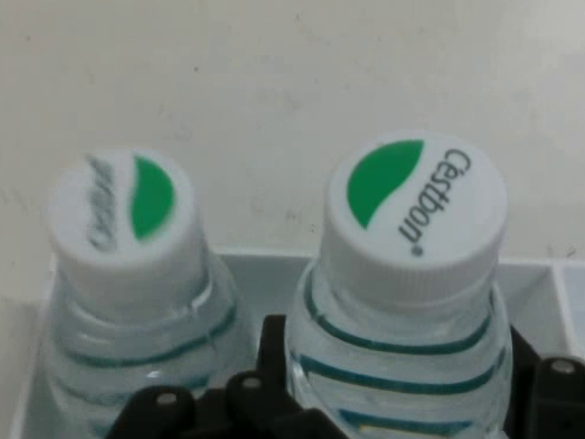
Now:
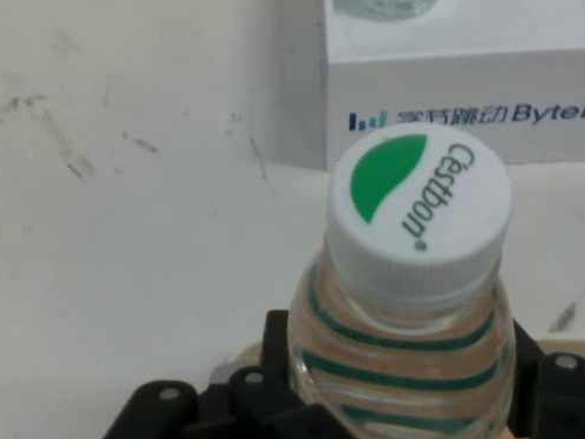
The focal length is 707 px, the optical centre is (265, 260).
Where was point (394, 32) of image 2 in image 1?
out of view
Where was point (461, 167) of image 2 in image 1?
moved
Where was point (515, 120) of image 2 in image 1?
out of view
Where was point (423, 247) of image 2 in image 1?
moved
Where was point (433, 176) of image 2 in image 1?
moved
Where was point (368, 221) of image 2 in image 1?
moved
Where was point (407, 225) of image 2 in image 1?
moved
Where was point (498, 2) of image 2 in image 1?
out of view
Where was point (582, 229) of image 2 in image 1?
out of view
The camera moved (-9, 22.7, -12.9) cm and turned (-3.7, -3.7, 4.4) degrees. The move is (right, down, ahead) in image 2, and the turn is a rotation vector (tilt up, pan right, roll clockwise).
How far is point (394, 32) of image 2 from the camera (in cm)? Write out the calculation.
In image 1: out of view, so can't triangulate
Depth ≈ 39.9 cm
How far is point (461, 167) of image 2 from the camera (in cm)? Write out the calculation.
In image 1: it moved, so can't triangulate
Depth ≈ 13.9 cm
